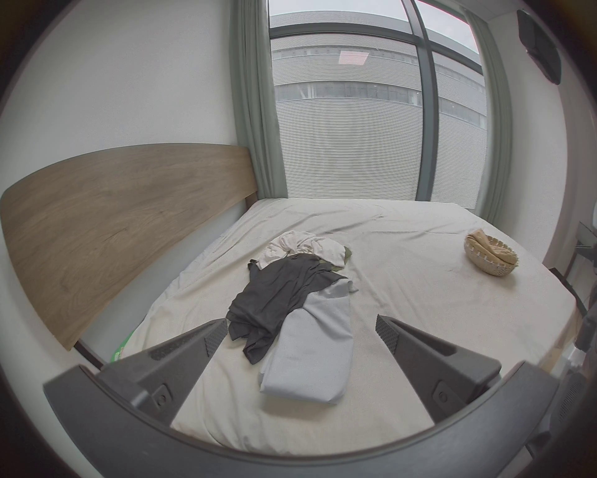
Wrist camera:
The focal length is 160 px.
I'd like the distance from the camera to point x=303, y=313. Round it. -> 35 cm
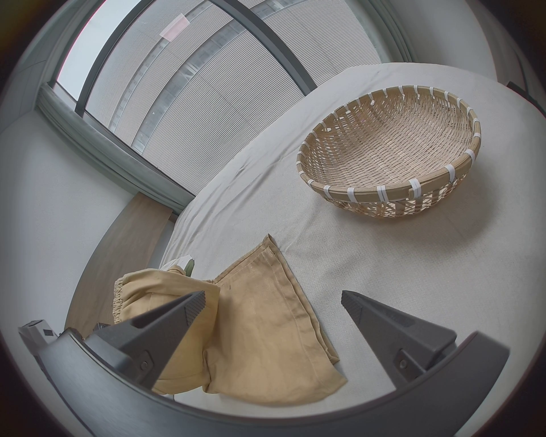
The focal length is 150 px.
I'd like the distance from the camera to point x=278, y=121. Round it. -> 82 cm
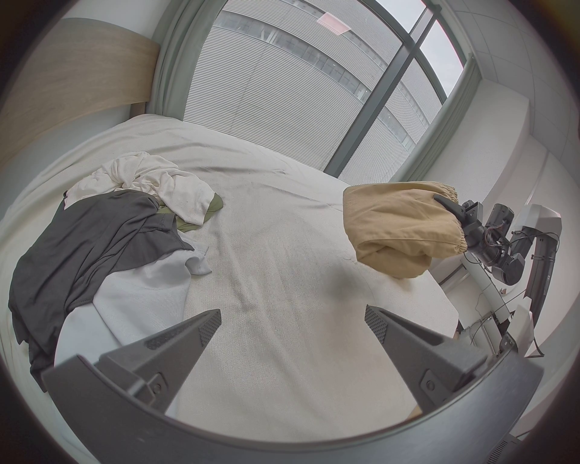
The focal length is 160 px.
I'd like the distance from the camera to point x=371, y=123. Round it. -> 110 cm
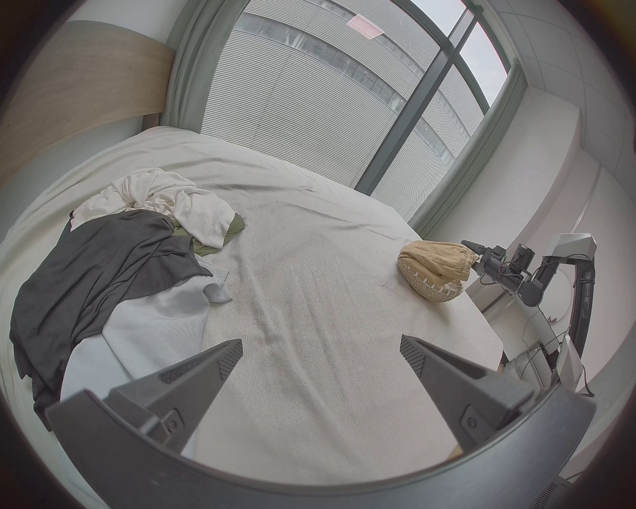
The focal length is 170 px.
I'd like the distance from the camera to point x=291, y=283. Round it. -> 33 cm
